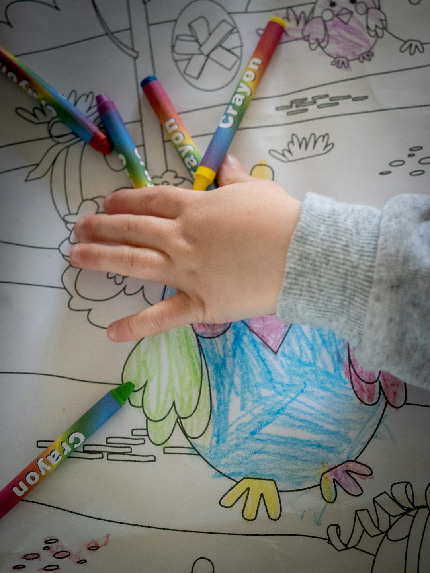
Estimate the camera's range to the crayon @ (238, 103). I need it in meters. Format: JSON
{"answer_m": 0.252}
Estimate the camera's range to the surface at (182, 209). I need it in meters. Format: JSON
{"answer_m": 0.236}
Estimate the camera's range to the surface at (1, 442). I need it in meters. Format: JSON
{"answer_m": 0.235}
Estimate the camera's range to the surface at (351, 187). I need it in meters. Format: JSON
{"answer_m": 0.246}
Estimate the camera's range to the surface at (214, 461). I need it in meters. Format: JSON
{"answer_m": 0.227}
